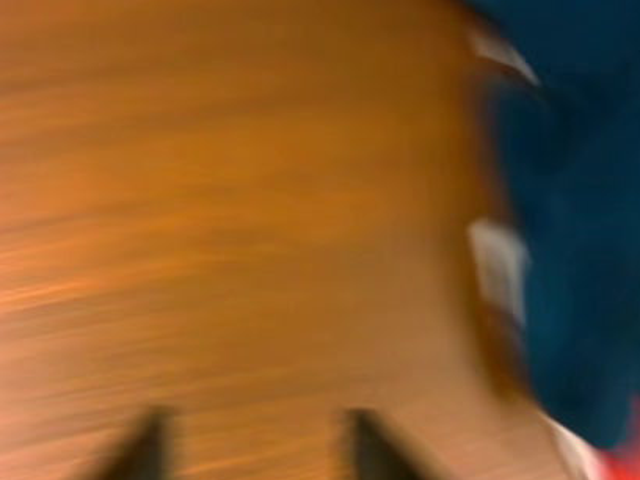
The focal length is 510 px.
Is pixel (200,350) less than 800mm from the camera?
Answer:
yes
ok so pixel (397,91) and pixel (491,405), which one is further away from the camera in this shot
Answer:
pixel (397,91)
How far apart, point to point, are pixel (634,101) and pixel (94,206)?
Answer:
370mm
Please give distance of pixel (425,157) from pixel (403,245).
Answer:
69mm
